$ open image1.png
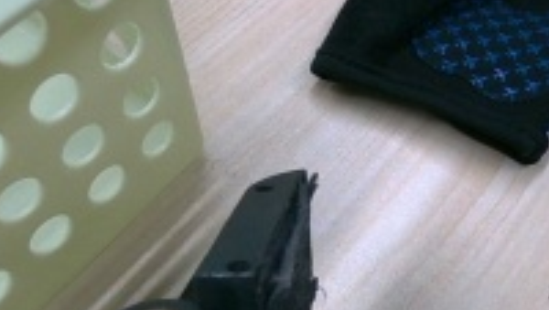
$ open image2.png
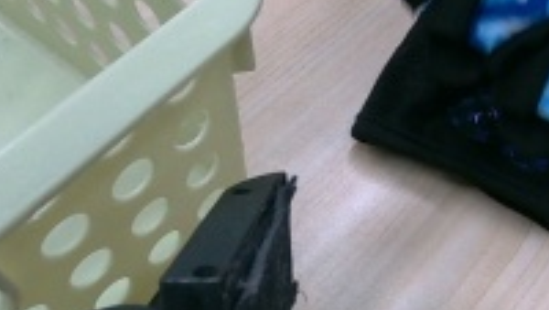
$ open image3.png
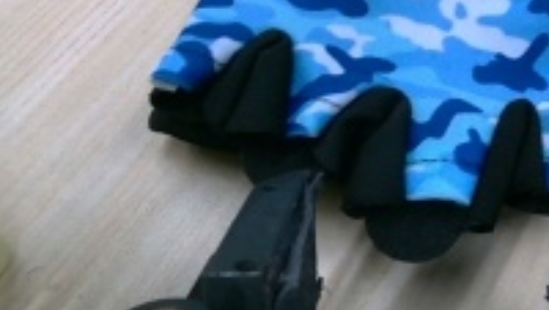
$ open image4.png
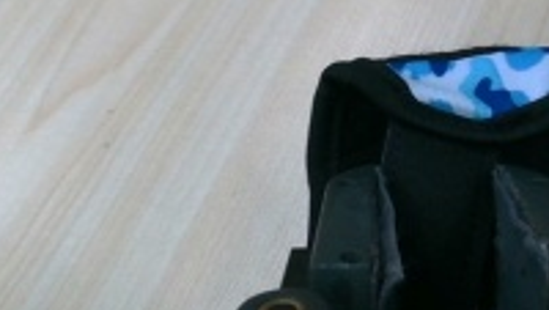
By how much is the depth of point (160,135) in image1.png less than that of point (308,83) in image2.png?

5.8 centimeters

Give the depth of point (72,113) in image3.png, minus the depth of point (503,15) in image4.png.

-4.2 centimeters

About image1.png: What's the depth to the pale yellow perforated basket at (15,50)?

9.9 centimeters

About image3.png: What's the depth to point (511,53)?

13.0 centimeters

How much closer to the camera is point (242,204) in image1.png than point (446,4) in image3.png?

4.5 centimeters

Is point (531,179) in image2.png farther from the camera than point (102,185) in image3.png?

Yes

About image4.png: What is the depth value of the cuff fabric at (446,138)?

9.4 centimeters

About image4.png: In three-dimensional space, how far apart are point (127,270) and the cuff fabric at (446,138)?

12.7 centimeters

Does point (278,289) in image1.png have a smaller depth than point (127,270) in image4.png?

Yes

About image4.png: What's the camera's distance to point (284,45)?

20.8 centimeters

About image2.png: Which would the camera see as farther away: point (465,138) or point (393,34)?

Point (393,34)

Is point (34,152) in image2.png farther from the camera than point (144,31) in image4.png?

No

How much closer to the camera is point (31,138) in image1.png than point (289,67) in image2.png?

9.2 centimeters

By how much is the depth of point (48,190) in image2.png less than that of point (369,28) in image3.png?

5.3 centimeters

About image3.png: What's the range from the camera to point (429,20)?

13.7 centimeters

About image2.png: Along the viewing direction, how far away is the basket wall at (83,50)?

18.8 centimeters

